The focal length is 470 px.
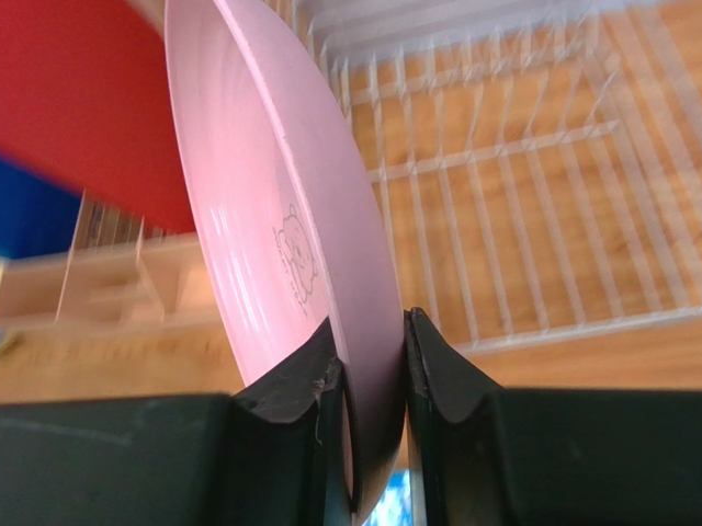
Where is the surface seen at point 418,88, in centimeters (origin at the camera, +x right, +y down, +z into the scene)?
(7.9, -20.3, 54.0)

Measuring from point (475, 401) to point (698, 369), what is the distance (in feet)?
1.289

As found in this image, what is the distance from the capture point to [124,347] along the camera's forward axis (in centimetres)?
53.4

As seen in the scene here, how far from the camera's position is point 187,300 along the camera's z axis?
50.0cm

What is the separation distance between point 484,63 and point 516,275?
25.8 cm

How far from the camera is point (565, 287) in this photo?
1.359 ft

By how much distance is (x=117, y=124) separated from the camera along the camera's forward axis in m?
0.376

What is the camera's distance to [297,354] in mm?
103

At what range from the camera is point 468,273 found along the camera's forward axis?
44.6cm

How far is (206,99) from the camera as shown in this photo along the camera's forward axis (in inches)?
8.31

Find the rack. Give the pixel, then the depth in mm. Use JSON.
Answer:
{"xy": [580, 220], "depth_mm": 431}

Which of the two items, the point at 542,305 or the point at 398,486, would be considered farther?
the point at 542,305

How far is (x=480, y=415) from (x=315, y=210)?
0.211 feet

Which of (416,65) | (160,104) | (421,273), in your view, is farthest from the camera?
(416,65)

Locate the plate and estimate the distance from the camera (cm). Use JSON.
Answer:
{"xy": [273, 197], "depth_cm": 21.0}

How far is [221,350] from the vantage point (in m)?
0.497

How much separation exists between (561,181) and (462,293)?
149 mm

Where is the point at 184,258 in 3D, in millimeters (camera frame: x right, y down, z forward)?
(-165, -5, 486)

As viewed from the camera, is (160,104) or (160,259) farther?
(160,259)
